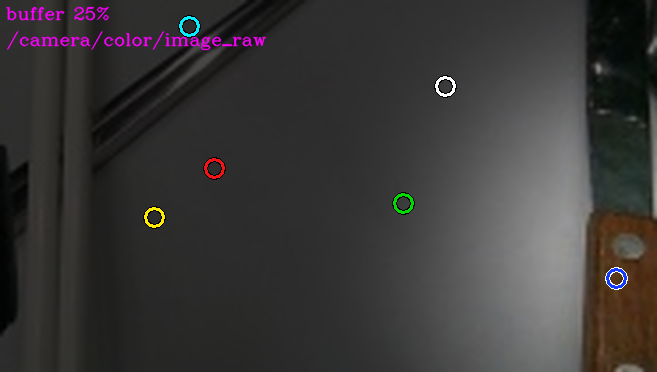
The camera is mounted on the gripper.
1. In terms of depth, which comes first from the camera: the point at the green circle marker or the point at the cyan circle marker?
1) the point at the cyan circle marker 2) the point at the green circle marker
2
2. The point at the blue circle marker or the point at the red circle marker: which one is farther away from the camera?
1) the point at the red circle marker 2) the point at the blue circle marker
1
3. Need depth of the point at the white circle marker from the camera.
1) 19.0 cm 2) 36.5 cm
1
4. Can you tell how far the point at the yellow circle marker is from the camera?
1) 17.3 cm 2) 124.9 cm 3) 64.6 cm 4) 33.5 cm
1
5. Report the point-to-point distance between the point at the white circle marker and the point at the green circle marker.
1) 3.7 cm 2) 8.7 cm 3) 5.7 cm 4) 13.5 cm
1
